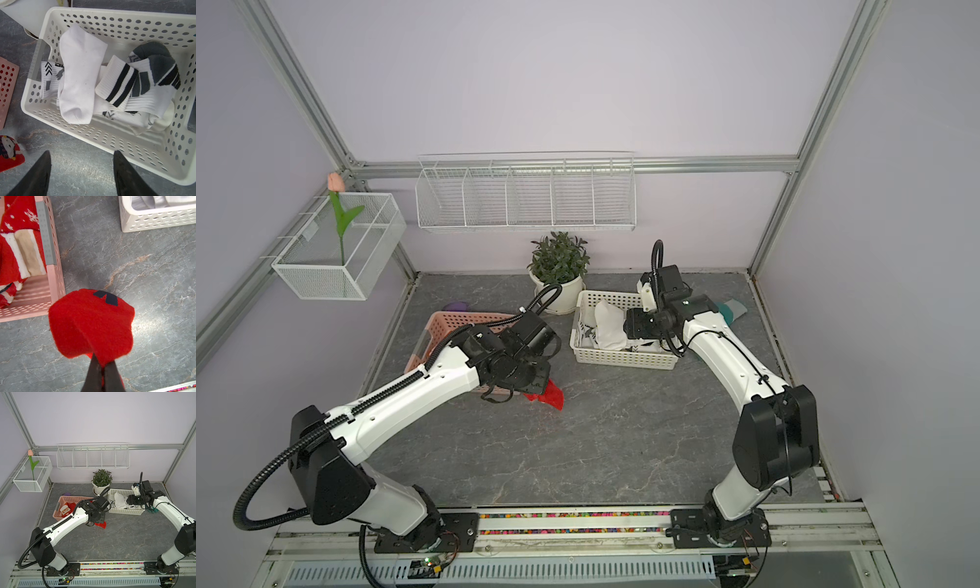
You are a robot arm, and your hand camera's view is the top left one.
So how far away from us is the white basket @ 127,149 in this picture? I need it in cm.
Around 19.6 centimeters.

What is the distance between the camera and pixel 53,61? I need it in cm.
Maybe 24.9 centimeters.

Which is nearer to us in this shot, pixel 193,154 or pixel 122,161?
The nearer one is pixel 122,161.

Which object lies further away from the lens, pixel 32,55 or pixel 168,7?
Pixel 32,55, it's more distant.

I want to know how far pixel 171,118 is from the camera. I need it in cm.
The depth is 22.4 centimeters.

